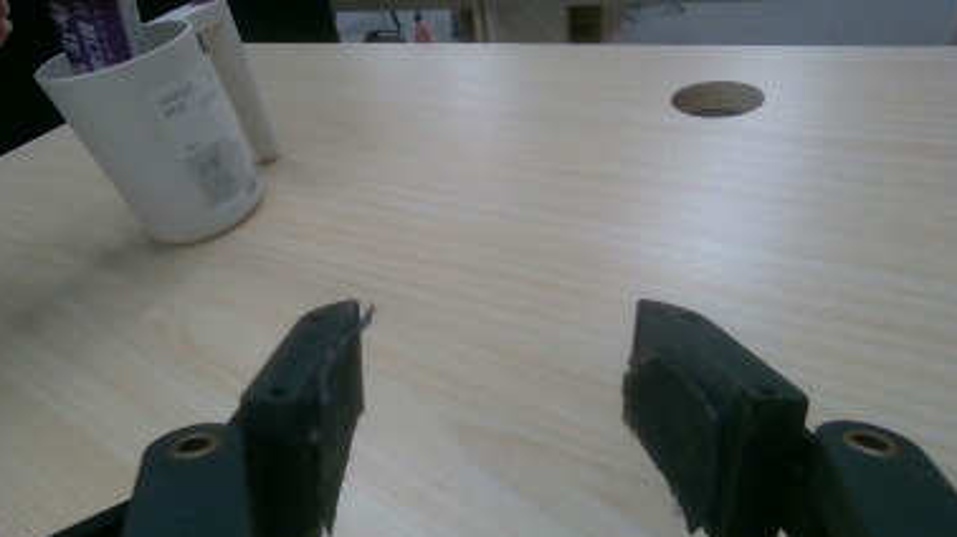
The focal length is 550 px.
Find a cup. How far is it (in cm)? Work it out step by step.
Position in the image: (165, 120)
Edges: (137, 57), (206, 237)
Span in the image = √((206 − 137)² + (237 − 57)²) = 193 px
True span ≈ 9.5 cm
Distance from the camera = focal length × true span / span in the image = 550 × 9.5 / 193 = 27.1 cm
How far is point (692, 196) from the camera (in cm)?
25.8
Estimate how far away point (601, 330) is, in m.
0.208
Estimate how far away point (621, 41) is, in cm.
214.9
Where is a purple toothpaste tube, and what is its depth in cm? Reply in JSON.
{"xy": [84, 34], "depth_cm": 25.4}
